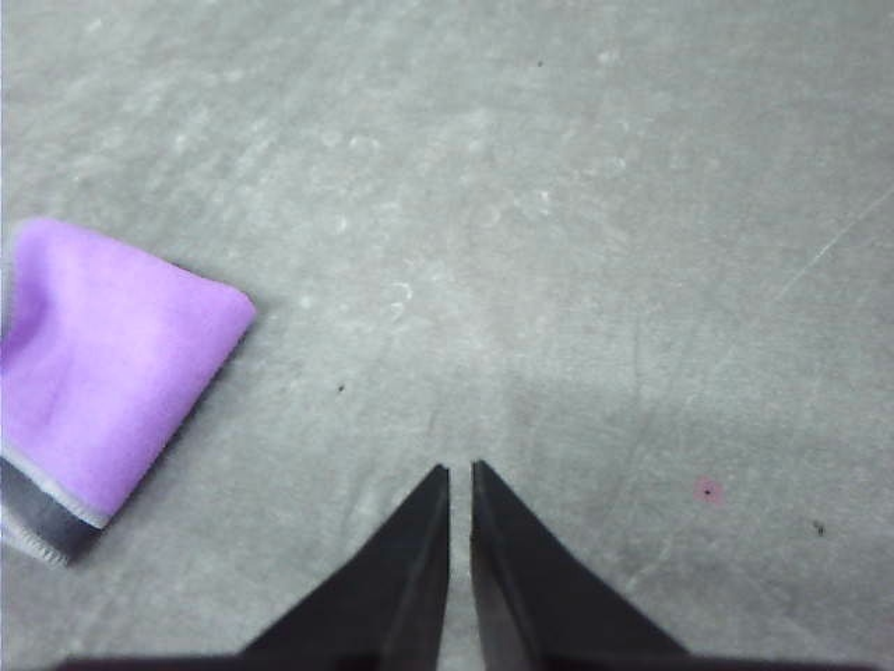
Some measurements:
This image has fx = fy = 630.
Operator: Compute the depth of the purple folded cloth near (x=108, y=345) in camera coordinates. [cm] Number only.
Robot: 28.4
